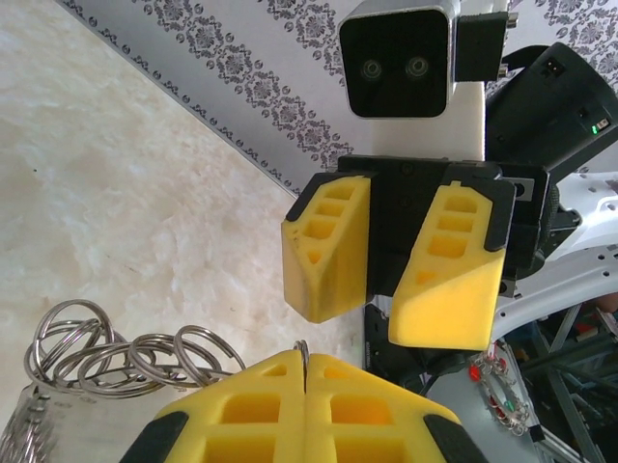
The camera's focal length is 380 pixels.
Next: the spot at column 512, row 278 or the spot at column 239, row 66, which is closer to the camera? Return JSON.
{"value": "spot at column 512, row 278"}
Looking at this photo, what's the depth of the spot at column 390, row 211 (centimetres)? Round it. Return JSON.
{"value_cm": 18}
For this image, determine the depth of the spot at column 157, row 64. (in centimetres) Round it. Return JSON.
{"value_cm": 64}
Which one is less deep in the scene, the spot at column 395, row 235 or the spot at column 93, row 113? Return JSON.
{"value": "spot at column 395, row 235"}
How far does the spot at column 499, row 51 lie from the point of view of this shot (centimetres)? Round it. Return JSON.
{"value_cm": 13}
